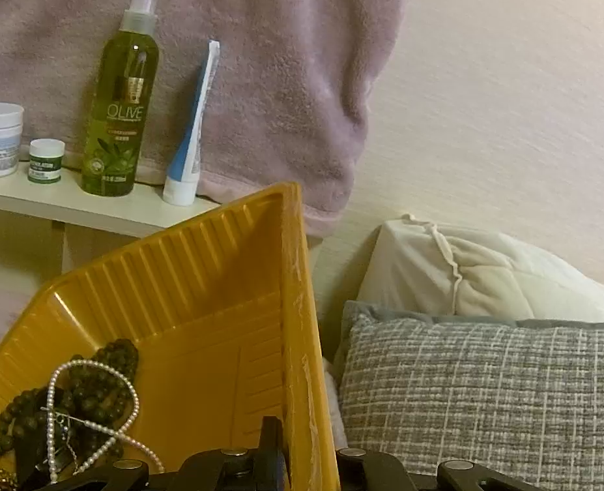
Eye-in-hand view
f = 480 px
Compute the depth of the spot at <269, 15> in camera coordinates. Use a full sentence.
The z-distance from the camera to the spot at <269, 15> is 368 millimeters.
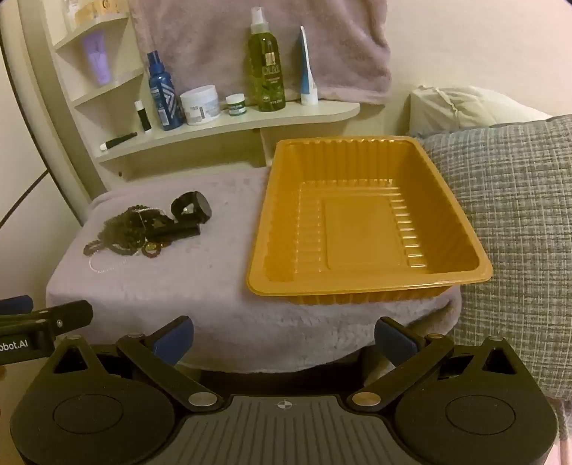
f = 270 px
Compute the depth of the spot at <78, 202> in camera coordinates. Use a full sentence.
The z-distance from the camera to the spot at <78, 202> is 575 millimeters.
